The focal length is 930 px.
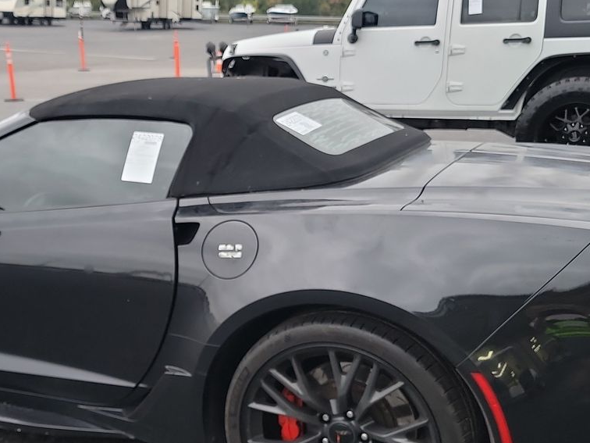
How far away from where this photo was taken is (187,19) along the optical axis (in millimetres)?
61423

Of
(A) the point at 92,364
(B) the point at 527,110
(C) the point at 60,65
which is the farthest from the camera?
(C) the point at 60,65

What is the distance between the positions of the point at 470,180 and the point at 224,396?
1.07m

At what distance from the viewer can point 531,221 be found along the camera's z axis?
2.67 metres

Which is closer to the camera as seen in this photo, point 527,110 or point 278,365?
point 278,365

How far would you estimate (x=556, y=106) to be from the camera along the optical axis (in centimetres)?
947

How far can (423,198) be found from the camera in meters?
2.92

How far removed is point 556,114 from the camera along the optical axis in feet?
31.5

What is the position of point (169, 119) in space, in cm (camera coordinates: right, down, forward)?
(-43, -35, 321)

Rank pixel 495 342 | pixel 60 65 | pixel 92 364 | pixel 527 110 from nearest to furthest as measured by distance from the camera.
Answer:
pixel 495 342, pixel 92 364, pixel 527 110, pixel 60 65

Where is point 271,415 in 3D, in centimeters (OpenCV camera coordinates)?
(-8, 61, 292)

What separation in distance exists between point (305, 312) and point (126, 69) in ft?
74.9

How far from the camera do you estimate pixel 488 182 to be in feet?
10.2

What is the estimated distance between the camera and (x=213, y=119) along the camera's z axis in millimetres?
3155

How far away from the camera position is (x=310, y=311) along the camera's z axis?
9.15 feet

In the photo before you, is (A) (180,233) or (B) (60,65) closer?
(A) (180,233)

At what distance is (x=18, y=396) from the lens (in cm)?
322

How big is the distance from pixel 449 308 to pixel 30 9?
2412 inches

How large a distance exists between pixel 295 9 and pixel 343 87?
66.3 metres

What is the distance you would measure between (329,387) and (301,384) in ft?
0.29

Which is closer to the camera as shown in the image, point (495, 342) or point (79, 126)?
point (495, 342)

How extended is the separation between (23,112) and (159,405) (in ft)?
4.33

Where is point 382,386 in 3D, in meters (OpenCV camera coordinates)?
(0.25, 0.48, 2.73)
